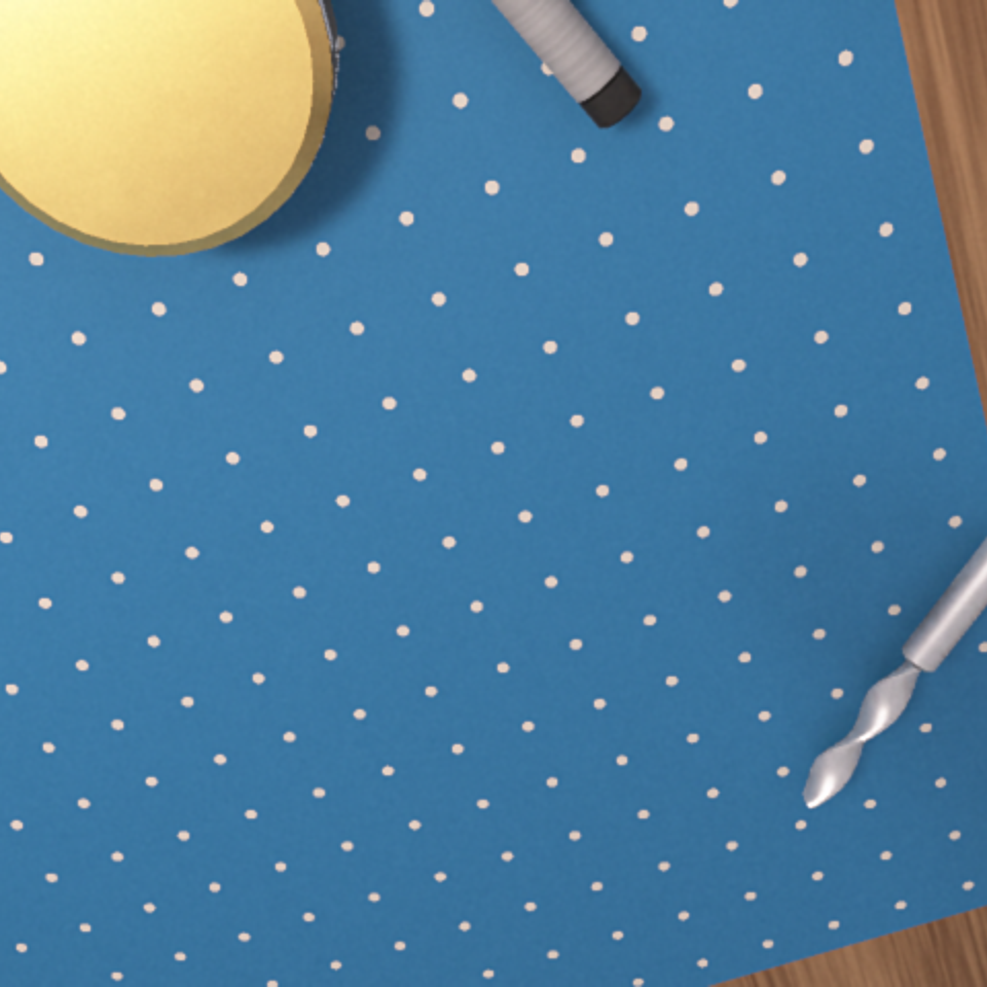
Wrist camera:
alignment offset from the tool axis to the can	left: 7.4 cm, up: 0.6 cm
gripper advance to level with the drill bit	23.3 cm
fingertips to the spot at pixel [782, 523]	28.7 cm
gripper lateral delta to the drill bit	right: 12.7 cm
